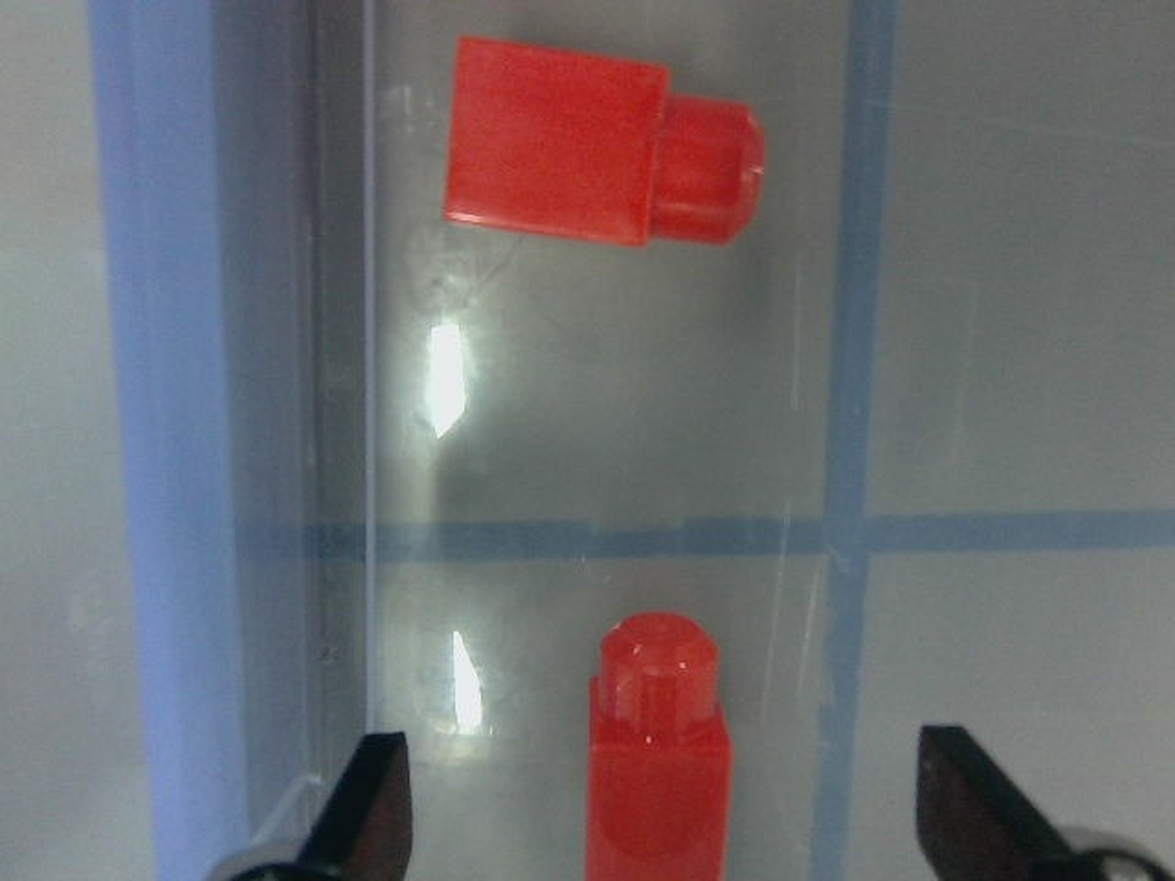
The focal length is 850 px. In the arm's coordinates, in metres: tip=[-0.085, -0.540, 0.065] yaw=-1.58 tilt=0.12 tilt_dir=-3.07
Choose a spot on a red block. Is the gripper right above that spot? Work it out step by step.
Red block: at (660, 753)
Where the gripper would land: (642, 644)
Gap right in the image ≈ 0.003 m
Gap up in the image ≈ -0.021 m
Image right, in the arm's axes = (cos(yaw), sin(yaw)) = (cos(-1.58), sin(-1.58)) = (-0.009, -1.000)
Image up, in the arm's axes = (-sin(yaw), cos(yaw)) = (1.000, -0.009)
Move = gap right × image right + gap up × image up = 0.003 × (-0.009, -1.000) + (-0.021) × (1.000, -0.009) = (-0.021, -0.003) m
New position = tip + move = (-0.085, -0.540) + (-0.021, -0.003) = (-0.106, -0.543) m
Distance to move = √((-0.021)² + (-0.003)²) = 0.021 m
Lined up (within 0.02 m)? 0.021 ≥ 0.02, so no
